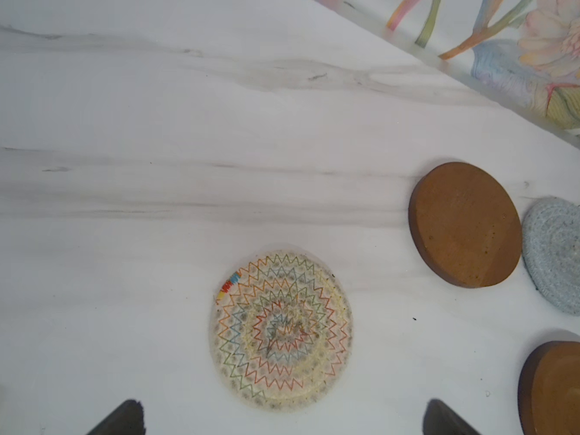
Question: Suppose you stand behind the camera facing the same way. Which shoulder, right or left, is the plain dark brown disc coaster @ (465, 224) closer to?
Answer: Right

Question: Because of the grey woven coaster @ (568, 260), which side of the frame is the safe lane, left or right?
Answer: Left

